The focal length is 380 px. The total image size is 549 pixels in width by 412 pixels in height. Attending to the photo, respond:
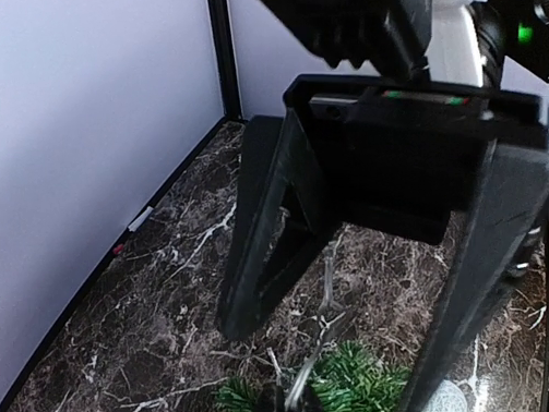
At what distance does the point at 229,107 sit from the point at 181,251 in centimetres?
42.9

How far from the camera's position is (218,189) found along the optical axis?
69.7cm

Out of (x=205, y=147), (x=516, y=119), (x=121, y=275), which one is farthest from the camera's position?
(x=205, y=147)

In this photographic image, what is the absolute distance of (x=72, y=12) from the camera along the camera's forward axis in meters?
0.43

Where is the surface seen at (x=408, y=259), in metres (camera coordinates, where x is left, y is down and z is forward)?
(-0.210, 0.085, 0.557)

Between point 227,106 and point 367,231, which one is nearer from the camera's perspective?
point 367,231

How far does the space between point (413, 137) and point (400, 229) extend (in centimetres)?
5.1

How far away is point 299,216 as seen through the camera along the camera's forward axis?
0.462ft

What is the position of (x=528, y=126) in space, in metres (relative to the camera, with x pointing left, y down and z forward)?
(-0.076, -0.023, 0.092)

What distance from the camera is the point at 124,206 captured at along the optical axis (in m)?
0.65

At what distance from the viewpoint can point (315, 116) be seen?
0.13 metres

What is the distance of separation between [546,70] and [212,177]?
2.060 ft

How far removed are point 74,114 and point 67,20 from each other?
143 millimetres

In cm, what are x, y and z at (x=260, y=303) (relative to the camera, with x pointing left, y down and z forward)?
(0.5, 3.3, 12.3)

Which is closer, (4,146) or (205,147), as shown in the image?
(4,146)

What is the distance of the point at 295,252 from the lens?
13.9cm

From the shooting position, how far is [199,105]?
79.3 cm

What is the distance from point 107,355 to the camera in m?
0.48

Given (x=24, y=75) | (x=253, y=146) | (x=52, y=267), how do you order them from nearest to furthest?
(x=253, y=146) → (x=24, y=75) → (x=52, y=267)

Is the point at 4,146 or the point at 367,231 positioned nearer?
the point at 4,146

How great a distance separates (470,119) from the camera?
10.1 centimetres

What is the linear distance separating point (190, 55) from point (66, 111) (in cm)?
31.8

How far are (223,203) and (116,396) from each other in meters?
0.38
